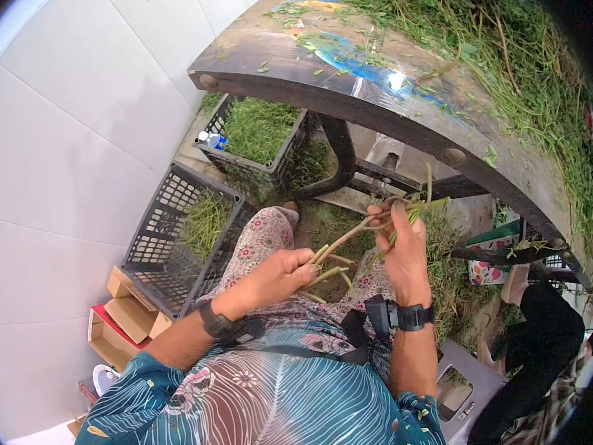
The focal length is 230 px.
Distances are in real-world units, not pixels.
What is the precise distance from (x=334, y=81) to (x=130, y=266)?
935 mm

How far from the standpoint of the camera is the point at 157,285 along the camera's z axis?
77.2cm

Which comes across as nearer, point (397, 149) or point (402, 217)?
point (402, 217)

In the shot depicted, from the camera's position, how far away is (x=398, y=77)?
0.219 m

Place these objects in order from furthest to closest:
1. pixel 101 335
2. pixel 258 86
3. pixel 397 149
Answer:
pixel 101 335, pixel 397 149, pixel 258 86

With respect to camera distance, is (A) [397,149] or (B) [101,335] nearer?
(A) [397,149]

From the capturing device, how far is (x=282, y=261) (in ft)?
0.920

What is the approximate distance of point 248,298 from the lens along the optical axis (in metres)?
0.262

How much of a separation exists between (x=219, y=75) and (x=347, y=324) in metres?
0.438

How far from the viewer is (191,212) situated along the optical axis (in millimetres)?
962

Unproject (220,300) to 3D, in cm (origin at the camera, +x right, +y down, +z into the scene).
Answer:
(-9.4, 9.8, 26.4)

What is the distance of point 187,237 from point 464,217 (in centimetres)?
135.0

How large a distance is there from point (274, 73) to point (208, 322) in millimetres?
319

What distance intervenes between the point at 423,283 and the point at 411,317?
0.161 ft

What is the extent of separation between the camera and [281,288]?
0.879ft

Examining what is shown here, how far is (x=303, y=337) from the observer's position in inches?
11.89

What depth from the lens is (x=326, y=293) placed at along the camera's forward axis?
2.980 feet

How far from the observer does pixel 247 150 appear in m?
0.756

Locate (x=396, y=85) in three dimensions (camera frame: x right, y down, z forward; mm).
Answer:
(121, -162, 216)

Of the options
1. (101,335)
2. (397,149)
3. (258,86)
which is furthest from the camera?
(101,335)

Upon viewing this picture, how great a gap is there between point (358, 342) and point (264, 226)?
293mm

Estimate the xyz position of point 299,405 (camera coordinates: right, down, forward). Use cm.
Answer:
(0.8, 19.2, 18.4)

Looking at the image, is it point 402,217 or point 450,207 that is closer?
point 402,217
